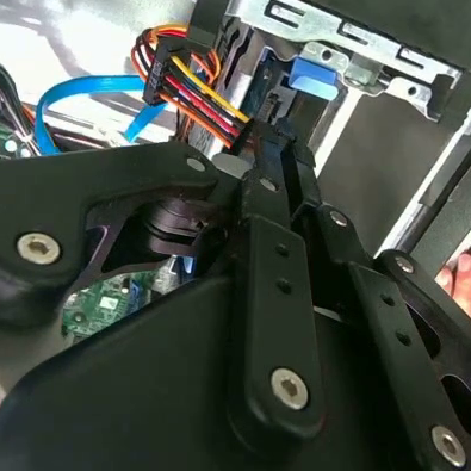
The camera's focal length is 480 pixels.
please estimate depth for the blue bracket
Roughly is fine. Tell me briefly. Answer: 6 in from the camera.
